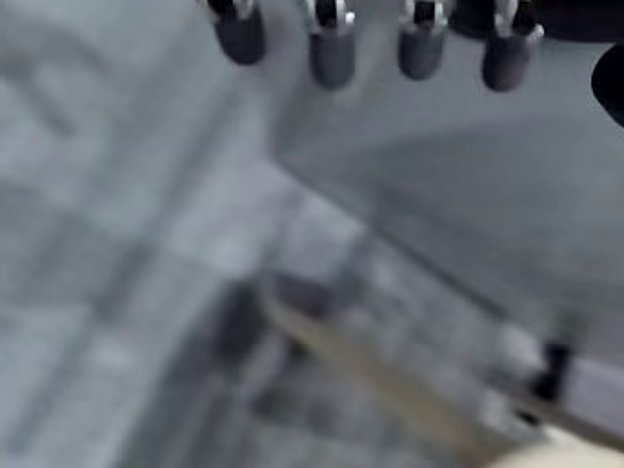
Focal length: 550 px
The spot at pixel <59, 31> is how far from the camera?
From the viewpoint of this photo, the spot at pixel <59, 31> is 552 mm away.
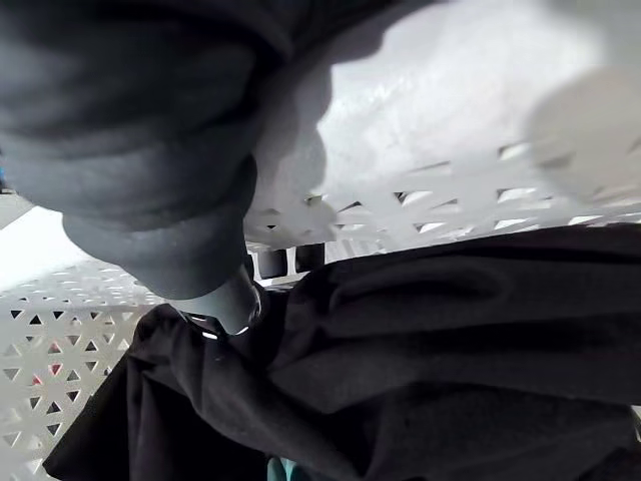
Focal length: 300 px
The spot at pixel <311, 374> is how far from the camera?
From the viewpoint of this photo, the spot at pixel <311, 374> is 110 mm away.
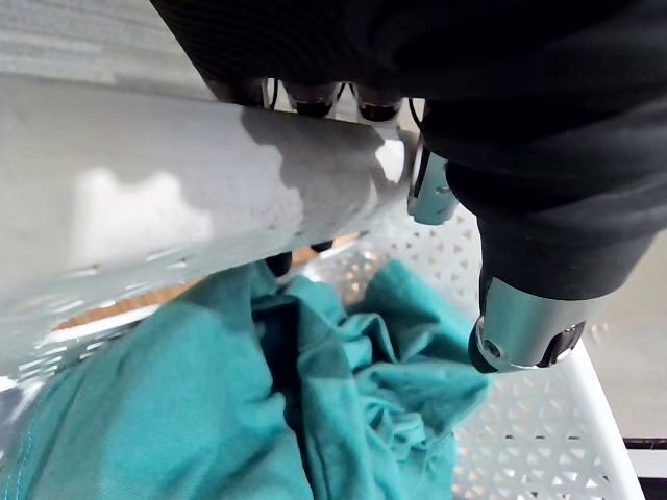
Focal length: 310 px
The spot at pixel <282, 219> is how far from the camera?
From the viewpoint of this photo, the spot at pixel <282, 219> is 76 mm away.
